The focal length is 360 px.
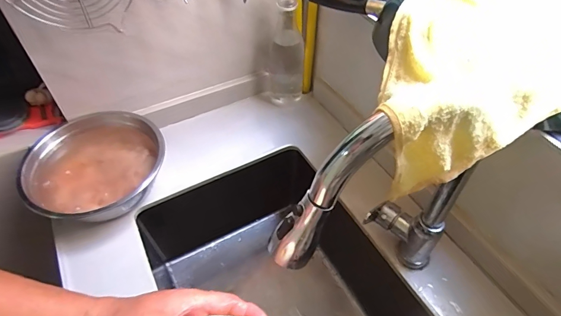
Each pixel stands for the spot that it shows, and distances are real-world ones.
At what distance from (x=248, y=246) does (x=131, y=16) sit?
1.785 ft

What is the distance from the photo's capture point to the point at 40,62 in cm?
60.3

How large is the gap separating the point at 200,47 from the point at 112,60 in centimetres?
17.9

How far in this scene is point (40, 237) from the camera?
785 mm

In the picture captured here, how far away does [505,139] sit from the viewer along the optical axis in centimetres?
37.6

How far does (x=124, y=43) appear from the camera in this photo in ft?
1.996

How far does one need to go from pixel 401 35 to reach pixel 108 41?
0.456 metres

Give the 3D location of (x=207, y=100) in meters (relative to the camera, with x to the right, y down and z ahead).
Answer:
(-0.164, -0.129, 0.814)

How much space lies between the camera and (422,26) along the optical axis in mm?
425

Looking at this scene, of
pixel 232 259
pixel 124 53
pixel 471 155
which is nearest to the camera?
pixel 471 155

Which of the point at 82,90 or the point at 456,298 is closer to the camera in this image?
the point at 456,298

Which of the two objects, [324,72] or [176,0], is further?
[324,72]

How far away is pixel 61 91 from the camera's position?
2.170 ft

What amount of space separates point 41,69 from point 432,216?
0.667 metres

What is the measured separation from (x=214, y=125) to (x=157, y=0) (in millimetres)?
296

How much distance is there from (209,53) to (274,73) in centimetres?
15.2

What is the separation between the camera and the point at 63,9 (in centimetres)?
52.7

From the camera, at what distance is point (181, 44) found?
0.708 metres

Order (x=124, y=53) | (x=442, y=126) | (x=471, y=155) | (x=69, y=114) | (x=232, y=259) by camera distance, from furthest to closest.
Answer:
(x=232, y=259)
(x=69, y=114)
(x=124, y=53)
(x=471, y=155)
(x=442, y=126)

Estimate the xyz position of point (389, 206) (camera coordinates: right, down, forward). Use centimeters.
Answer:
(17.5, 7.7, 57.9)

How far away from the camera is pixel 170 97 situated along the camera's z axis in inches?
30.43

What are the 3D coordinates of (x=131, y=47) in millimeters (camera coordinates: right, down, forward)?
(-255, -189, 621)

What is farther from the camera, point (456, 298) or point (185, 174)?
point (185, 174)
